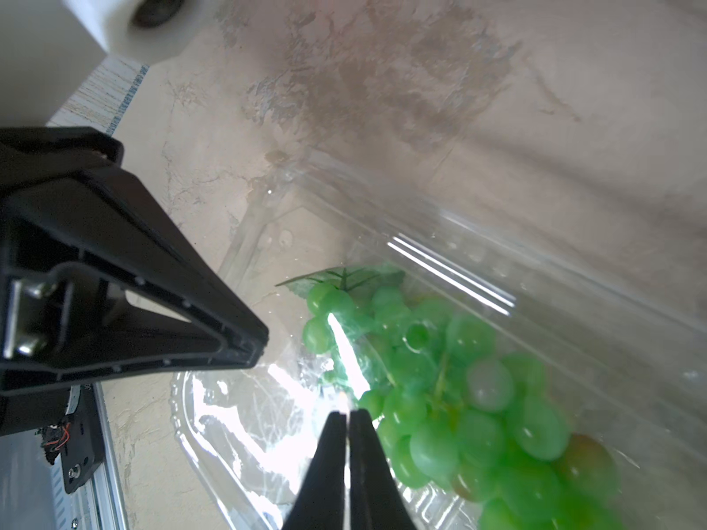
Which is nearest the camera out of the surface at [14, 187] and the surface at [145, 505]?
The surface at [14, 187].
The surface at [361, 50] vs the surface at [265, 113], which is nearer the lens?
The surface at [361, 50].
The surface at [507, 59] vs the surface at [231, 117]: is the first one nearer the camera? (Y/N)
Y.
How far away does the surface at [413, 475] sit from the point where this was shot? No need to be exact.
About 0.13m.
The surface at [413, 475] from the surface at [265, 113], distance? No need to be exact.
About 0.28m.
